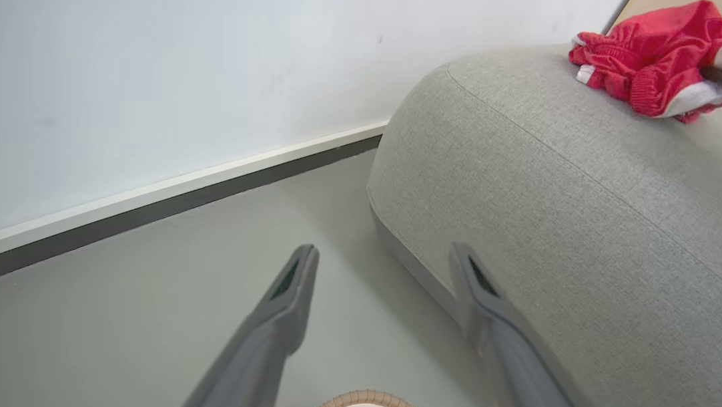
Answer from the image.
1. Range to the light-grey fabric sofa at (582, 206) in mm? Digits only.
289
2. How far is the pale wall at (149, 72) from where the picture was taken in mm? Digits only.
395
3. Quick one: how much further out is pixel (85, 299) than pixel (713, 337) in mm? Digits only.
185
4. Checking: how far is the pale wall at (149, 72) from pixel (44, 91) in mm? Digits only.
103
5. depth of pixel (623, 154)
I need it in mm. Digits only.
297
6. Give the depth of pixel (31, 381) relative to the camera. I need it in mm. Digits only.
341
7. Which has the larger distance to the camera, pixel (44, 91) or pixel (227, 304)?
pixel (227, 304)
8. the depth at pixel (43, 403) in mm? Digits only.
330
